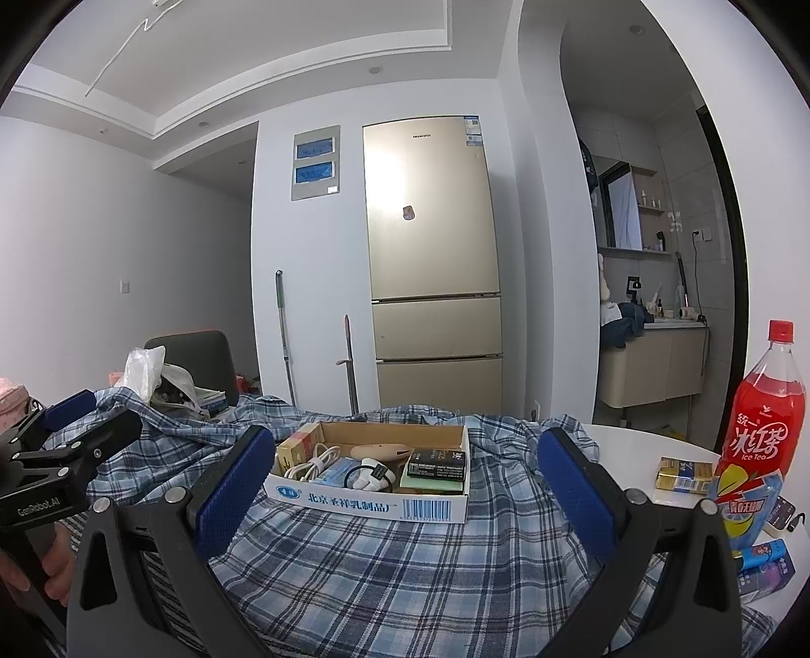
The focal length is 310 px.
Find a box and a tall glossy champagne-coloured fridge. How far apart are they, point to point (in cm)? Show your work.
Box: at (400, 505), depth: about 28.6 cm
Tall glossy champagne-coloured fridge: at (429, 204), depth: about 117.8 cm
Offset in the image plane: about 72.3 cm
Depth offset = 117.8 - 28.6 = 89.2 cm
Straight-line distance = sqrt(offset in the image plane^2 + depth offset^2) = sqrt(72.3^2 + 89.2^2) = 114.8 cm
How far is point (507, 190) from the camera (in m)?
1.610
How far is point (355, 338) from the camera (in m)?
1.815
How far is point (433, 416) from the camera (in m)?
0.523
